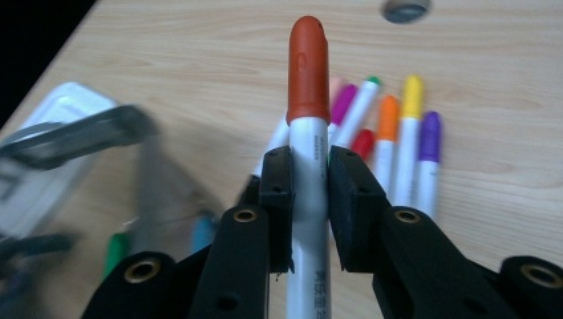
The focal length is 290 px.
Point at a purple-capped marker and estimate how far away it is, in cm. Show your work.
Position in the image: (430, 128)
Opposite edges: (418, 164), (439, 165)
Size in pixels = √((439 - 418)² + (165 - 164)²) = 21 px
True size ≈ 1.5 cm
Distance from the camera = focal length · true size / size in pixels = 290 · 1.5 / 21 = 20.7 cm
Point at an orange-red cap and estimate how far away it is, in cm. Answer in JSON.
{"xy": [388, 124], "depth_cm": 24.1}
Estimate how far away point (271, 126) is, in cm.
29.6
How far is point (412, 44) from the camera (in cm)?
28.4
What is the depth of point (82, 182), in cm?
35.1
